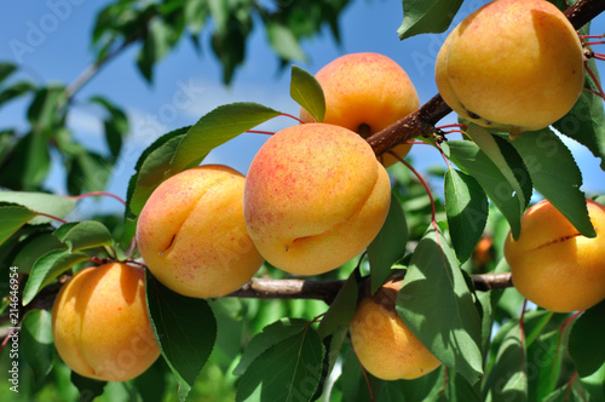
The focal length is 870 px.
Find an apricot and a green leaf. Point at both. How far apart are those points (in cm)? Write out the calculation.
Apricot: pixel (315, 197), depth: about 29.0 cm
Green leaf: pixel (442, 306), depth: about 31.8 cm
Difference in the image plane: about 6.1 cm
Depth difference = 31.8 - 29.0 = 2.8 cm
Distance = sqrt(difference in the image plane^2 + depth difference^2) = sqrt(6.1^2 + 2.8^2) = 6.7 cm
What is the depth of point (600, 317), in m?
0.343
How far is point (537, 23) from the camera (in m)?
0.276
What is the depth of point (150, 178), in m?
0.339
